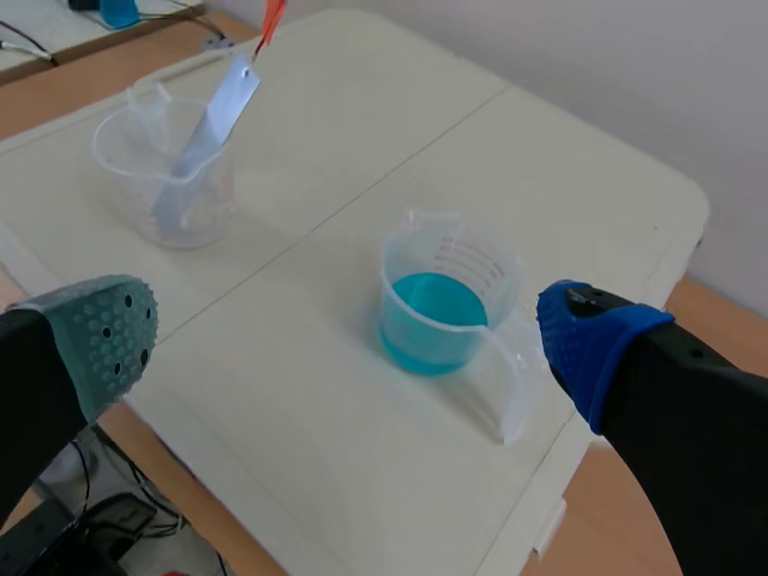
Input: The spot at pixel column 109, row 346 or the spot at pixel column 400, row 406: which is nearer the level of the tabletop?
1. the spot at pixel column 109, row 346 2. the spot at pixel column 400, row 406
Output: 2
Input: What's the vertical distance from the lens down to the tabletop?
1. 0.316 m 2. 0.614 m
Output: 1
